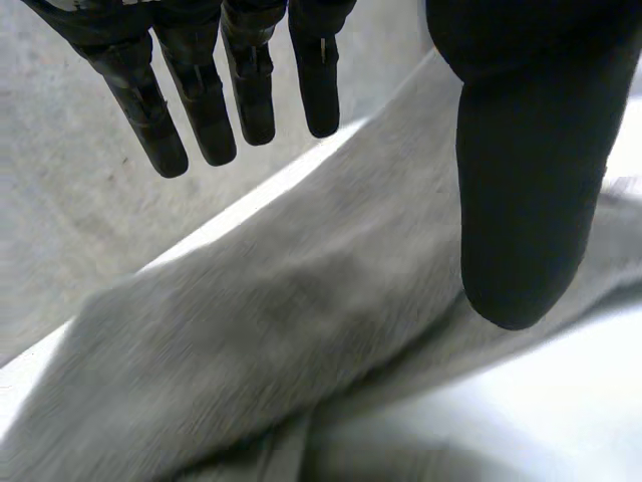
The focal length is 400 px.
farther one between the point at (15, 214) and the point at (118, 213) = The point at (118, 213)
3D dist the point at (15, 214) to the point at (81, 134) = 156 millimetres
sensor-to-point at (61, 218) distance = 607 millimetres
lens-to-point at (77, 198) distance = 621 millimetres
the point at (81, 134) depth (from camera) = 623 millimetres
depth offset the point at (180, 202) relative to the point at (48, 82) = 135 millimetres
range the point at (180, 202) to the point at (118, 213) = 108 millimetres
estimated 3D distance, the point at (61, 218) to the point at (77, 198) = 39 millimetres
